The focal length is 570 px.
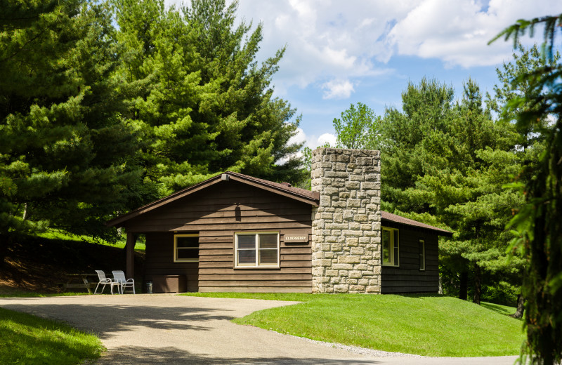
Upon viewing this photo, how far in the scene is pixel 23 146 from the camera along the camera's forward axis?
1127cm

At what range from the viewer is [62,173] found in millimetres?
17422

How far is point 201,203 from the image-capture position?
20156 millimetres

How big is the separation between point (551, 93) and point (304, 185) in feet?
181

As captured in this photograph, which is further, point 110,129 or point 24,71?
point 110,129

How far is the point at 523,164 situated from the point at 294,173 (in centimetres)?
3561

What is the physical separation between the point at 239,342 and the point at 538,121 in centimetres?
785

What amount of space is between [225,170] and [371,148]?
10396 mm

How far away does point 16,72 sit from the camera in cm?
1098

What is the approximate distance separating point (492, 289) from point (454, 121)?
1734 centimetres

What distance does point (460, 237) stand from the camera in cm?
2738

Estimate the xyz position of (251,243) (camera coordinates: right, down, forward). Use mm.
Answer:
(-1032, 2101, 19656)

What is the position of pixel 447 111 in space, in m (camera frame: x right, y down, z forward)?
(10.27, -4.35, 35.00)

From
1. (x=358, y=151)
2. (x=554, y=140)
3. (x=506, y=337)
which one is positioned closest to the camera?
(x=554, y=140)

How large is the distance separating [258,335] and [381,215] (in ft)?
32.3

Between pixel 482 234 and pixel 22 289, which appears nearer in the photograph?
pixel 22 289

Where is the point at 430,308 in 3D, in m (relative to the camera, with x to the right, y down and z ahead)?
(4.47, 3.77, 17.02)

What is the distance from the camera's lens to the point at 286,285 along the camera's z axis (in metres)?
19.1

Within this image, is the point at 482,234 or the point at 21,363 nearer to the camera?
the point at 21,363

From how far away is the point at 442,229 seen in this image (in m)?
26.3

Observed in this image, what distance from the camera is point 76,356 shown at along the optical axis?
8.45 metres

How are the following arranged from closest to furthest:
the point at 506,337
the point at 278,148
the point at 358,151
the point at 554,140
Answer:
the point at 554,140 → the point at 506,337 → the point at 358,151 → the point at 278,148

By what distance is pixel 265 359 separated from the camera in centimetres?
898
